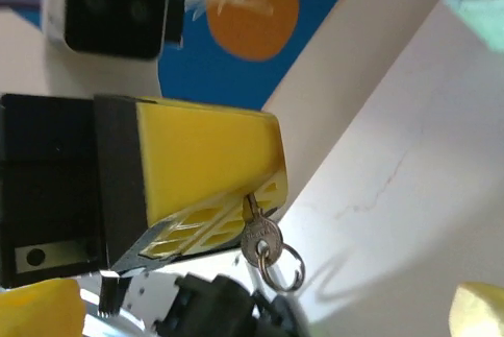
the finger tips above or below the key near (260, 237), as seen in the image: Below.
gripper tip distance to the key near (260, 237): 0.023 meters.
